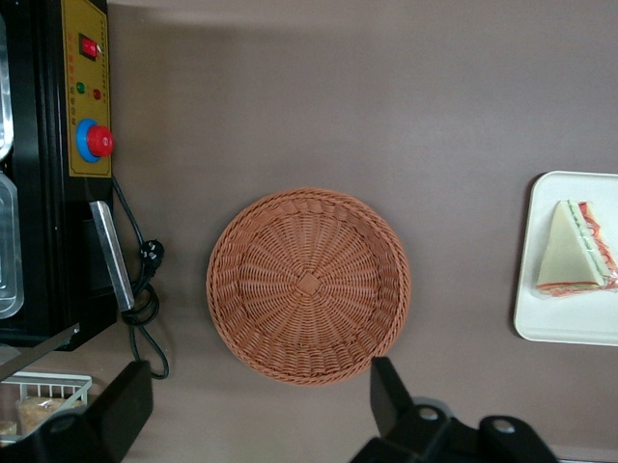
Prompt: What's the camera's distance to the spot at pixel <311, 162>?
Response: That's 570 millimeters.

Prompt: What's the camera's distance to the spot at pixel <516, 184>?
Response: That's 567 millimeters.

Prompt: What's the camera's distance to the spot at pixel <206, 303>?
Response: That's 603 millimeters.

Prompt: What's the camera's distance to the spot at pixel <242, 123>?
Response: That's 566 millimeters.

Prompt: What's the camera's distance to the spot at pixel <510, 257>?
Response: That's 583 millimeters.

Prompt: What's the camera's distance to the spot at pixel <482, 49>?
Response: That's 542 millimeters.

